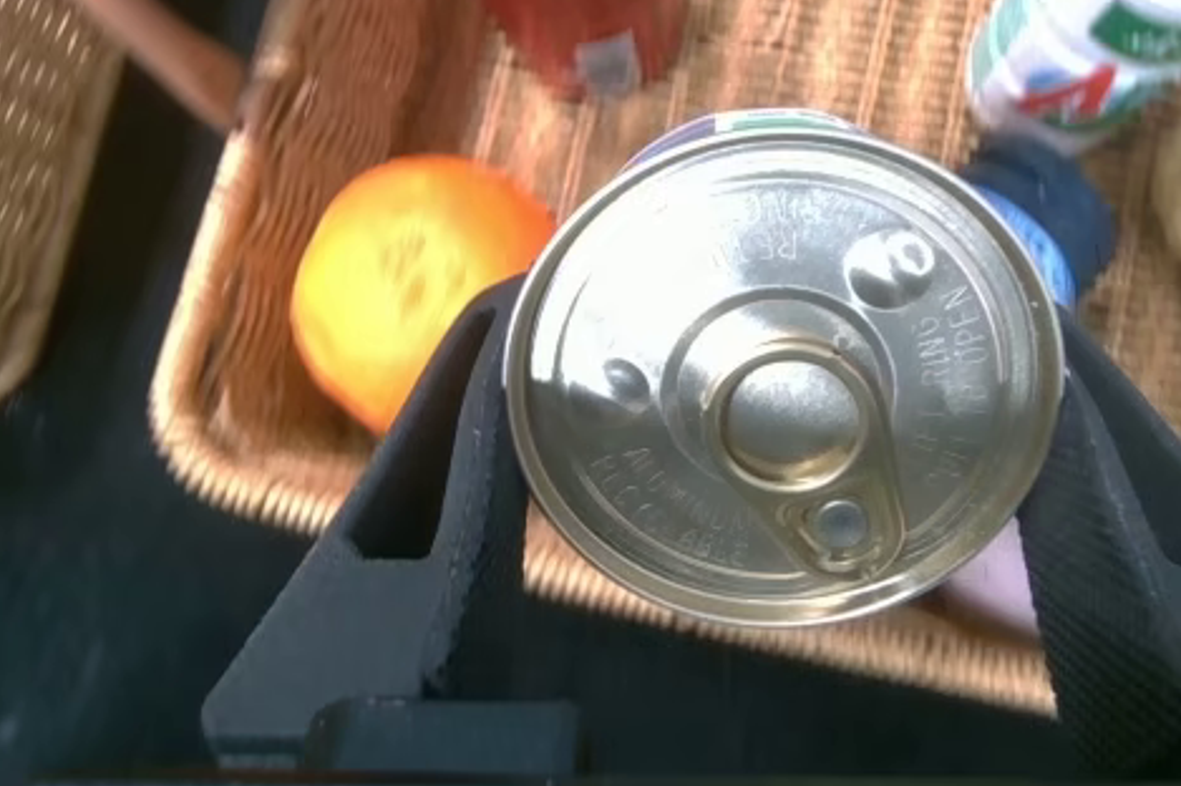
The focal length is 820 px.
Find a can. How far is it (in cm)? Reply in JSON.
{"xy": [789, 369], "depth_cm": 9.2}
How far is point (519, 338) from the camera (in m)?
0.094
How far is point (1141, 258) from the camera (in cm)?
25.0
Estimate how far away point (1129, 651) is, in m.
0.077
